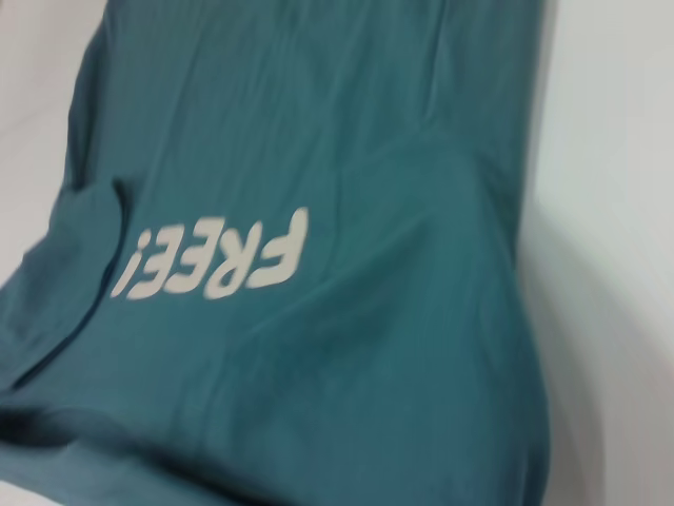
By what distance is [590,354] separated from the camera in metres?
0.236

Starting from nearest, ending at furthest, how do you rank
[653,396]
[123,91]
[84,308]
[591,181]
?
[653,396], [591,181], [84,308], [123,91]

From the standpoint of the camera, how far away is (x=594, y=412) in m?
0.229

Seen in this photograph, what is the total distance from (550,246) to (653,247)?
3.9cm

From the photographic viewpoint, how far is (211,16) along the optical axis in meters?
0.518

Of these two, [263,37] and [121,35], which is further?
[121,35]

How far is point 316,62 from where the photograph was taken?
0.407 metres

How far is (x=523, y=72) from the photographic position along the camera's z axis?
0.296 metres

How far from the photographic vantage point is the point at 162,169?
48.4 centimetres

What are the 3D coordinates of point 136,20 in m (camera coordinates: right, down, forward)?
(-0.197, -0.223, 0.614)

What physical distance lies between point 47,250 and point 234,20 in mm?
247

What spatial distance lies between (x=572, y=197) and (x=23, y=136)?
2.111ft

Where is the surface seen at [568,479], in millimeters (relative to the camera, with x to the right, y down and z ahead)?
(79, 79, 228)

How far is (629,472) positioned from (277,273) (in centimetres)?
20.7

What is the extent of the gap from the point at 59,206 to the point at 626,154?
48.3 centimetres

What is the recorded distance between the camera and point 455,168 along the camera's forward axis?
30.4 cm

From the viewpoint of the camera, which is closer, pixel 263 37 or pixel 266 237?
pixel 266 237

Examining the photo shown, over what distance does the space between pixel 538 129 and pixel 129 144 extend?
1.207 feet

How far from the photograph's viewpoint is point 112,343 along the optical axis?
0.437 meters

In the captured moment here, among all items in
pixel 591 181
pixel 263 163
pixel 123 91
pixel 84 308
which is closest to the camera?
pixel 591 181

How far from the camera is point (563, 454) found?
232 mm

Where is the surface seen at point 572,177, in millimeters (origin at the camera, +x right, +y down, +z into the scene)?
(94, -32, 263)

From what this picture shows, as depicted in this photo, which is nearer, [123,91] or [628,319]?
[628,319]
